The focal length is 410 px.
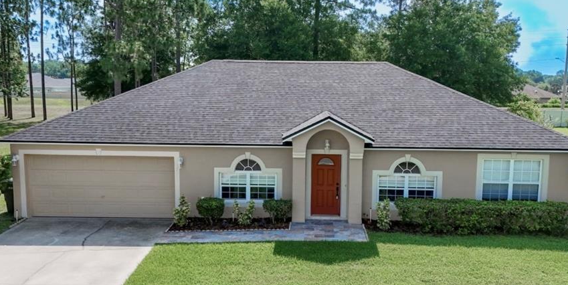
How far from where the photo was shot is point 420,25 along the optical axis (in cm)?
3238

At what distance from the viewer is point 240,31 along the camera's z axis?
31.7 meters

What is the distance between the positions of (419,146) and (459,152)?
143 centimetres

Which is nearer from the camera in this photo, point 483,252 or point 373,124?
point 483,252

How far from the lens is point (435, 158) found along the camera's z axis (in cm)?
1402

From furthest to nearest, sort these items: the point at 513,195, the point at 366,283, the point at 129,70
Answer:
the point at 129,70
the point at 513,195
the point at 366,283

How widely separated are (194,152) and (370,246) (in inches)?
263

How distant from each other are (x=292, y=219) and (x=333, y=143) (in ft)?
9.68

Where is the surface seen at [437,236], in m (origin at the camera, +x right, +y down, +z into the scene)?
(4.84, 2.95, 12.90)

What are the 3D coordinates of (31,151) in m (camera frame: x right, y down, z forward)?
(-8.66, 0.30, 14.52)

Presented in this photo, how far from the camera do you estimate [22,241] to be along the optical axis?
12.7 m

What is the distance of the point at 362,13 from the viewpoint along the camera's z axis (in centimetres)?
3665

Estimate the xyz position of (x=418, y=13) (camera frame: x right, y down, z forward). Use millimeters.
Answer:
(11089, -10611, 33475)

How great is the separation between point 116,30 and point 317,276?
25.9 m

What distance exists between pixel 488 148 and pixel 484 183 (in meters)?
1.34

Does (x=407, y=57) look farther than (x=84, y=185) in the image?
Yes

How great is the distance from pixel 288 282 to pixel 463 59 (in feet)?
89.3

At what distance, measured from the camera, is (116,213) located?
49.1 ft

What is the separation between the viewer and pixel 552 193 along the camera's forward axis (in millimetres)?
13920

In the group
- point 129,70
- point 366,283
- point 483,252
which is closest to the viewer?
point 366,283

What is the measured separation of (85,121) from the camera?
15.2 m

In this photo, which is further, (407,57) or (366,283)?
(407,57)

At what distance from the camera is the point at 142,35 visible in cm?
3087
